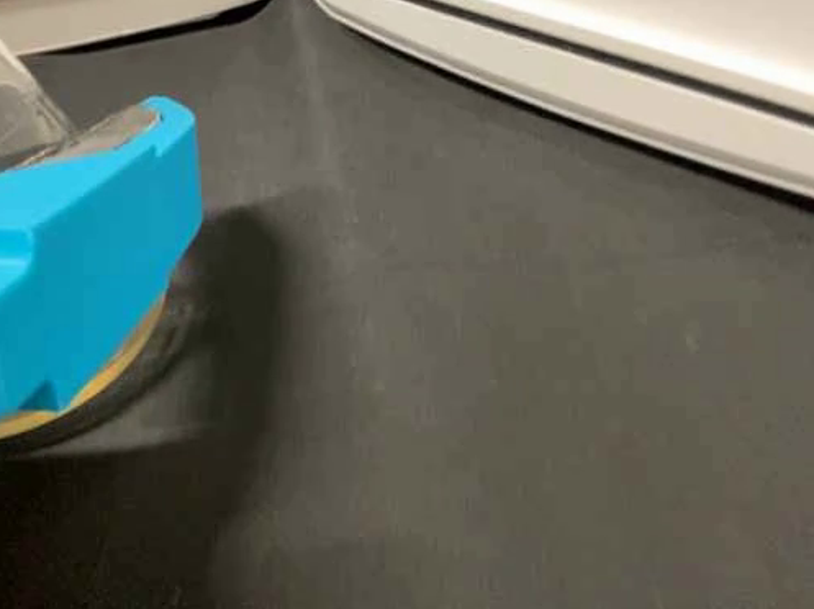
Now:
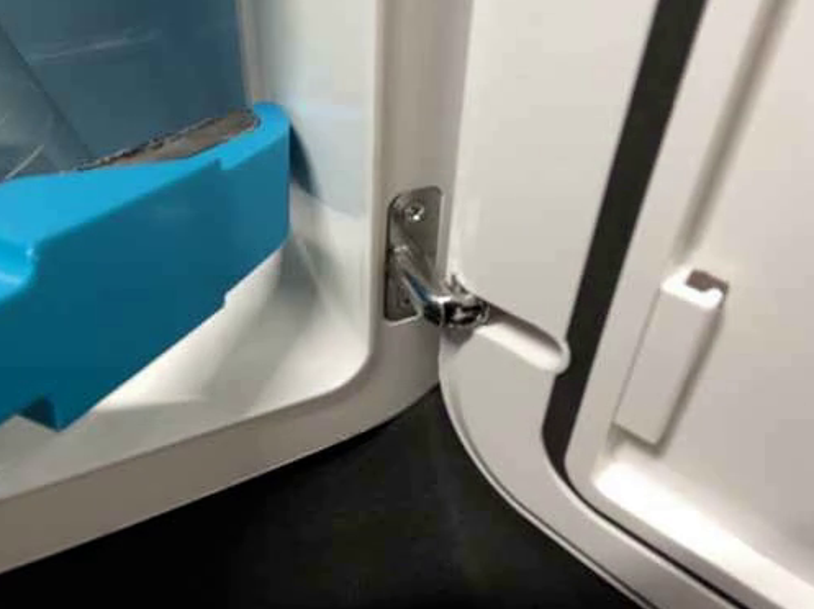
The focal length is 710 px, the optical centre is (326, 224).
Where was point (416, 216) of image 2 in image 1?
out of view
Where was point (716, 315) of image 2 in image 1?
out of view
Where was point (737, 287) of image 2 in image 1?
out of view
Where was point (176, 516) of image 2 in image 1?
[153, 34]
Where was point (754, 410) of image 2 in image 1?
out of view
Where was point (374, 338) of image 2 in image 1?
out of view
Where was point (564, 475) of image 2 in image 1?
out of view
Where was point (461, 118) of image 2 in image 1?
out of view
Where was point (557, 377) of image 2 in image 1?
out of view
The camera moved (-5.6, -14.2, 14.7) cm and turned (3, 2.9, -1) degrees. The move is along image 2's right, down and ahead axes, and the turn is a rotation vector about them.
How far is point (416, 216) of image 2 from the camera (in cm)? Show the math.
In image 1: out of view, so can't triangulate
Depth by eye ≈ 14.7 cm
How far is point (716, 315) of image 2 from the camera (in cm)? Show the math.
In image 1: out of view, so can't triangulate
Depth by eye ≈ 11.3 cm
